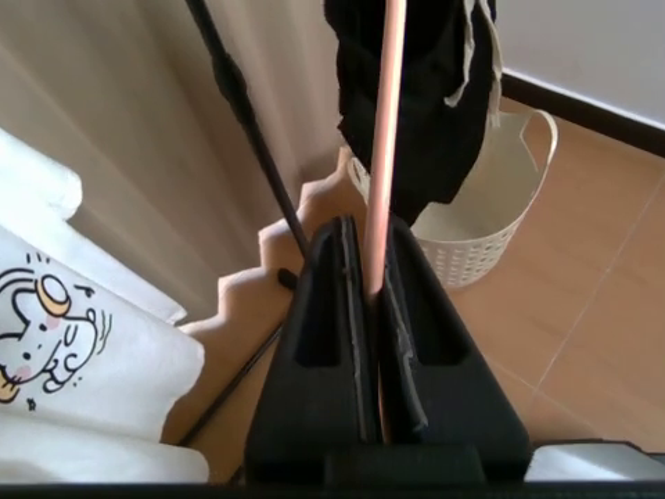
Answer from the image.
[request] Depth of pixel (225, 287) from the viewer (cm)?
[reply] Looking through the camera, pixel (225, 287) is about 130.6 centimeters away.
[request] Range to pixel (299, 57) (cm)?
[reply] The distance between the lens and pixel (299, 57) is 103.4 centimeters.
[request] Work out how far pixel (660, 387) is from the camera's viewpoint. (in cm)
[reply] The z-distance from the camera to pixel (660, 387) is 103.1 centimeters.
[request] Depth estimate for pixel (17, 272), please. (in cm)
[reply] Pixel (17, 272) has a depth from the camera of 49.9 centimeters.
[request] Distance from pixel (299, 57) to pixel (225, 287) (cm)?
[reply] A straight line from pixel (225, 287) to pixel (299, 57) would be 66.1 centimeters long.
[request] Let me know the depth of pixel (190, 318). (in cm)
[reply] From the viewpoint of this photo, pixel (190, 318) is 111.7 centimeters away.
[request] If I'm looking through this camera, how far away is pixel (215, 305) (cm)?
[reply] The range from the camera to pixel (215, 305) is 125.4 centimeters.
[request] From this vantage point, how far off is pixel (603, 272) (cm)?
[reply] Looking through the camera, pixel (603, 272) is about 118.9 centimeters away.
